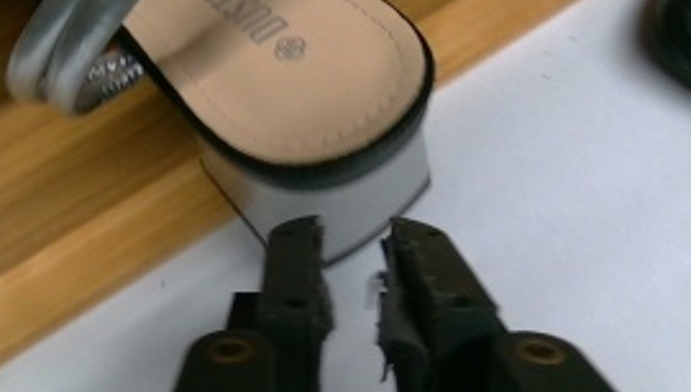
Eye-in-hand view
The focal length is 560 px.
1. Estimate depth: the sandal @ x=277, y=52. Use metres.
About 0.122 metres from the camera.
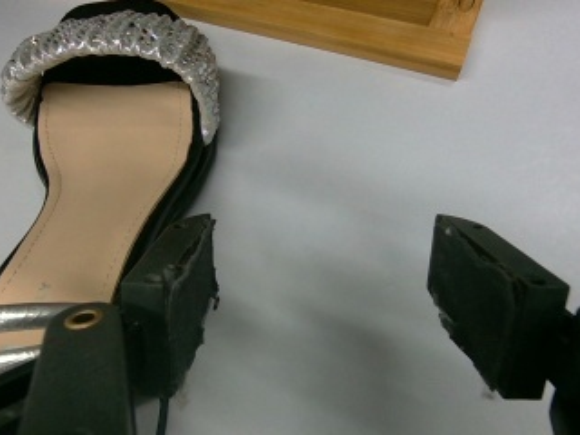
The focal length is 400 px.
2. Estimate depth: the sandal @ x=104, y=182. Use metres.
About 0.157 metres from the camera.
